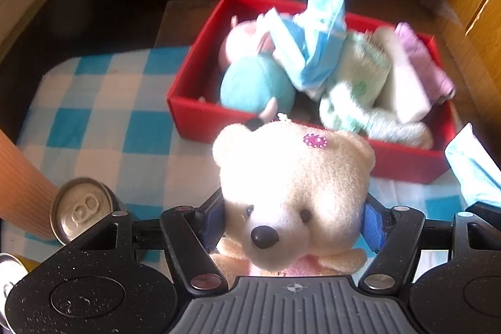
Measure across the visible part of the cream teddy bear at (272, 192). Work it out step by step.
True size ≈ 6.2 cm
Edge pixels: (221, 191), (366, 196)
Size in pixels = sqrt((366 - 221)^2 + (196 - 191)^2) = 145 px
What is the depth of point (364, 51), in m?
0.240
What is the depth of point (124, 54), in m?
0.345
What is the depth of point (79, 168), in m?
0.253
